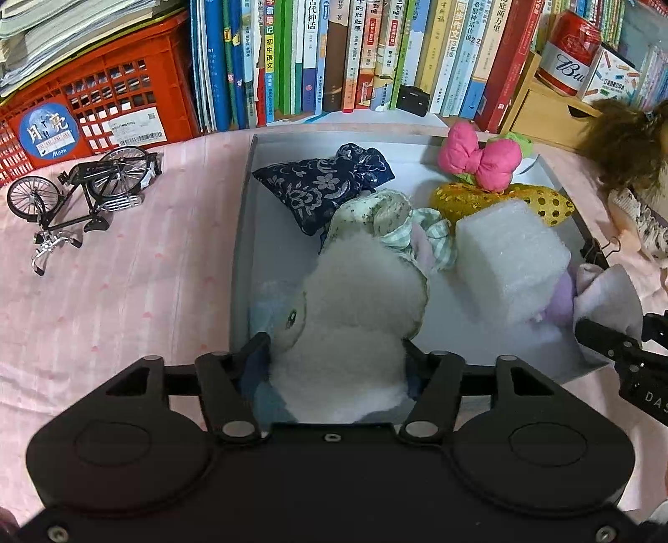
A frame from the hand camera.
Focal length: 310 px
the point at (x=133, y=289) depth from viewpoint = 8 inches
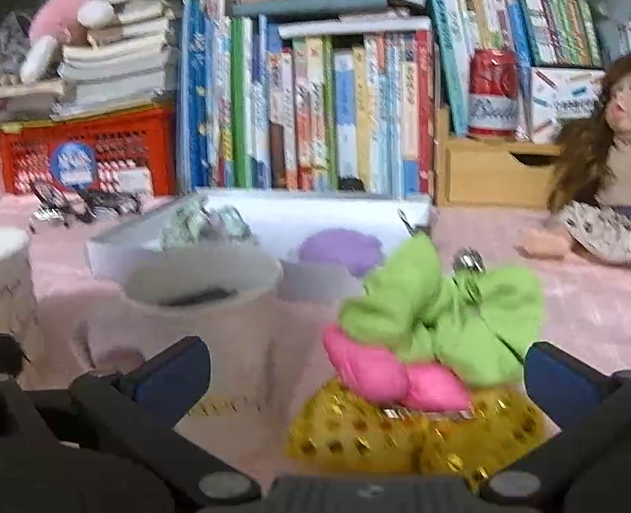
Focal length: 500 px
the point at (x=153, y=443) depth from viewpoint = 3 inches
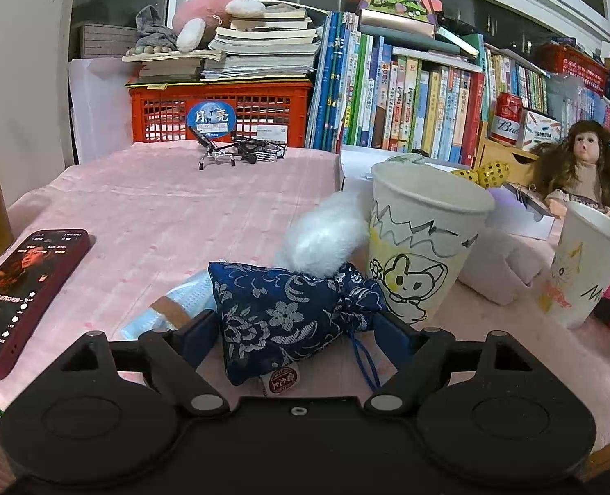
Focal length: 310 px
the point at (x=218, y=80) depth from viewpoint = 19 inches
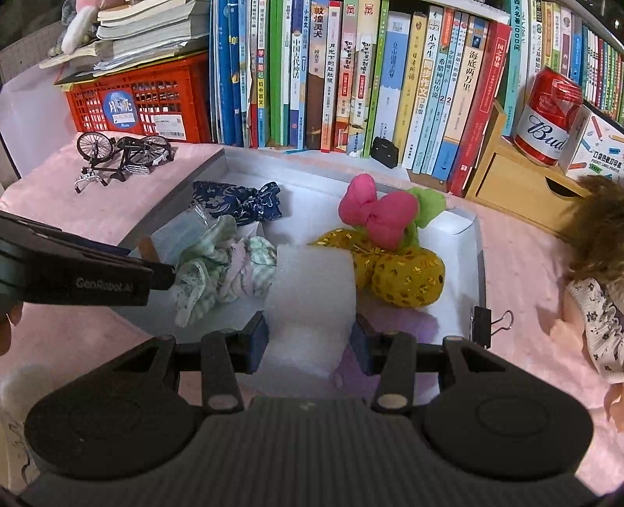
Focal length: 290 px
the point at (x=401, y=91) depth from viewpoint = 12 inches
